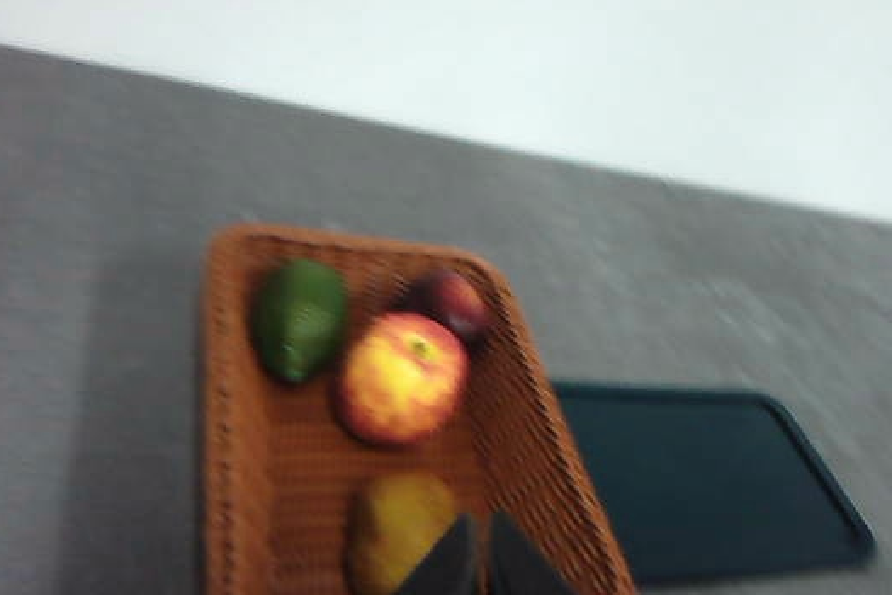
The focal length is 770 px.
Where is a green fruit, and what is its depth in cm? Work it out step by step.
Location: (298, 317)
Edges: (299, 259), (299, 381)
Size in the image = 381 − 259 = 122 px
Physical size ≈ 7.5 cm
Distance = focal length × physical size ÷ size in the image = 770 × 7.5 ÷ 122 = 47.3 cm
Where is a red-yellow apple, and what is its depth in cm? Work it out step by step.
Location: (405, 371)
Edges: (380, 442), (424, 317)
Size in the image = √((424 − 380)² + (442 − 317)²) = 133 px
Physical size ≈ 7.5 cm
Distance = focal length × physical size ÷ size in the image = 770 × 7.5 ÷ 133 = 43.4 cm
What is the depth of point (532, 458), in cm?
44.3
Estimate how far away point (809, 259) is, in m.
0.897
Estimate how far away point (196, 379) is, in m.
0.454
